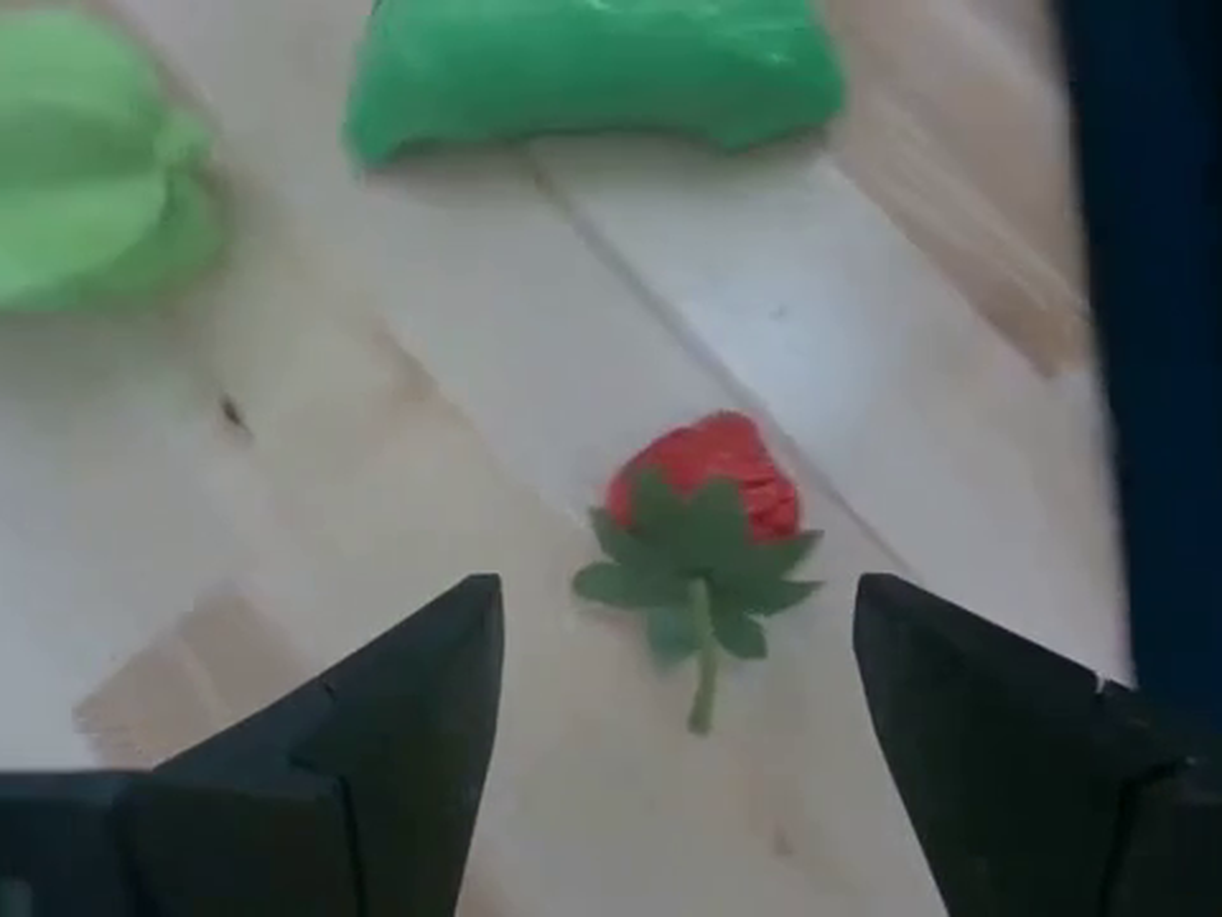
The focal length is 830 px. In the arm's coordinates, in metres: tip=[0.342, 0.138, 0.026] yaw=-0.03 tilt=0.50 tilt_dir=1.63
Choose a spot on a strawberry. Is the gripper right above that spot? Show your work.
Strawberry: at (698, 533)
Where the gripper would land: (678, 601)
Error right in the image: about 0.003 m
Error up in the image: about 0.010 m
Image right, in the arm's axes = (cos(yaw), sin(yaw)) = (cos(-0.03), sin(-0.03)) = (1.000, -0.030)
Image up, in the arm's axes = (-sin(yaw), cos(yaw)) = (0.030, 1.000)
Move = error right * image right + error up * image up = 0.003 * (1.000, -0.030) + 0.010 * (0.030, 1.000) = (0.003, 0.010) m
Goal = tip + move = (0.342, 0.138) + (0.003, 0.010) = (0.345, 0.148) m
Distance to move = sqrt(0.003^2 + 0.010^2) = 0.010 m
Lined up (within 0.02 m)? 0.010 < 0.02, so yes
